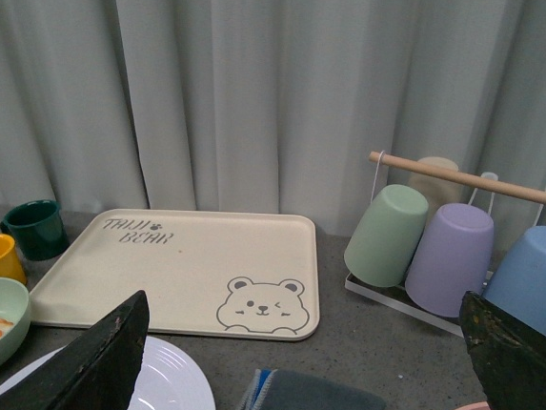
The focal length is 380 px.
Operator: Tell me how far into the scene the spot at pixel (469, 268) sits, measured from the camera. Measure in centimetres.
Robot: approximately 37.8 centimeters
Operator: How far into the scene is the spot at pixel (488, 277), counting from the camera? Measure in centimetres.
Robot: approximately 46.0 centimeters
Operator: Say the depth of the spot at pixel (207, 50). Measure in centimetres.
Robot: approximately 53.5 centimeters
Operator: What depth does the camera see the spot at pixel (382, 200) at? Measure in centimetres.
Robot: approximately 42.0 centimeters
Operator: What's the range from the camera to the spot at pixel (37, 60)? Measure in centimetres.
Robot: approximately 57.5 centimeters
